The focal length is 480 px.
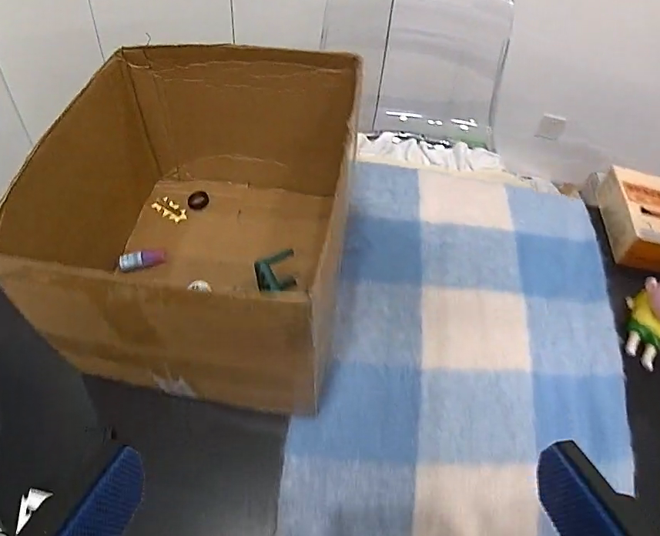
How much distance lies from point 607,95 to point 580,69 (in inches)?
5.69

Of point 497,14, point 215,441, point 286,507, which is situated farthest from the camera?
point 497,14

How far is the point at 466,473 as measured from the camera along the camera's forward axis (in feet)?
1.369

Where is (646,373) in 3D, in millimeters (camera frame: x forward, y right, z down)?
(486, 397, 124)

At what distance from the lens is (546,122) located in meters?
1.353

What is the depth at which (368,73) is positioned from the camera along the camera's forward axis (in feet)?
4.252

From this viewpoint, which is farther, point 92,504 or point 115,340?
point 115,340

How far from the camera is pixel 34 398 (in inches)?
17.37

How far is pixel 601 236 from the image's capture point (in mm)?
612

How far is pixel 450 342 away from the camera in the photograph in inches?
19.71

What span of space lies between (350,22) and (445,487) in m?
1.145

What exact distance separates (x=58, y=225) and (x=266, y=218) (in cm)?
25.1

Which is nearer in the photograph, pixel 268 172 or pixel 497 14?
pixel 268 172

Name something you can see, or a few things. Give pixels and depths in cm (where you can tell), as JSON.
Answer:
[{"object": "orange carton", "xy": [654, 219], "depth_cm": 55.2}, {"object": "blue-and-cream checked cloth", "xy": [469, 415], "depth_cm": 45.2}, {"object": "open cardboard box", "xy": [176, 330], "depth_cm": 31.7}, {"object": "cartoon figurine", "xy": [658, 311], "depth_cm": 48.4}, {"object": "small bottle", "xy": [139, 259], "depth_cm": 51.5}, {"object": "clear chair", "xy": [423, 53]}]

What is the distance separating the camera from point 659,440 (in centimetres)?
43.5

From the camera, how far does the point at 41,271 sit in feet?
0.931

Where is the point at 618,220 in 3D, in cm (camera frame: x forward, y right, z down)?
(59.0, 41.3, -7.6)
